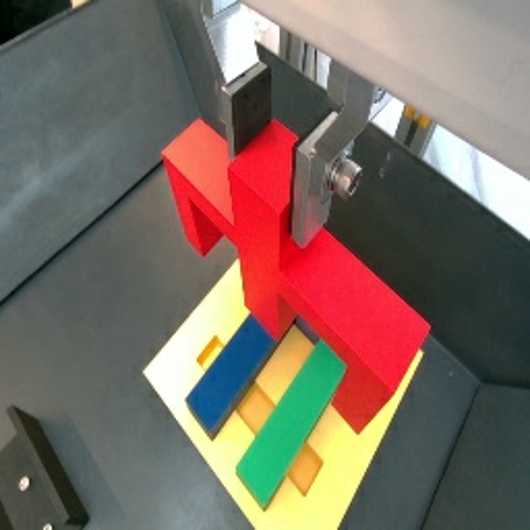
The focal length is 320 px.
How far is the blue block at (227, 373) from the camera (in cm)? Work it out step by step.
True span: about 4.0 cm
Opposite edges: (214, 364), (247, 388)
Apparent span = sqrt((247 - 214)^2 + (388 - 364)^2) = 41 px
Distance from the camera = focal length * true span / apparent span = 320 * 4.0 / 41 = 31.2 cm
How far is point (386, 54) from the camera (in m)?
0.07
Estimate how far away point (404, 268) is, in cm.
41.9
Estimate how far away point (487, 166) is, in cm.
49.8
